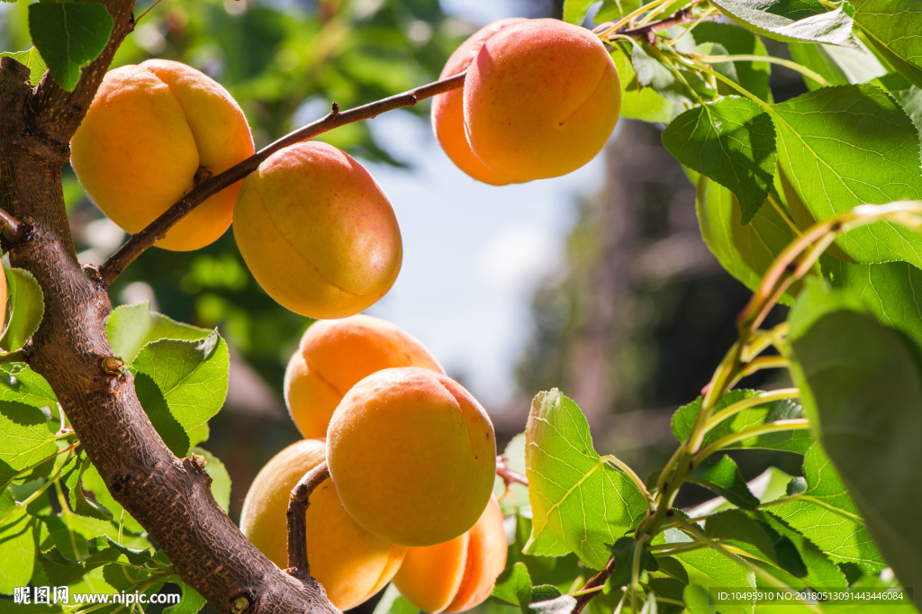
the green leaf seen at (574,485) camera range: 24.1 centimeters
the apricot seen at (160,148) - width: 4.6 centimeters
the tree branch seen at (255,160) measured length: 11.0 centimeters
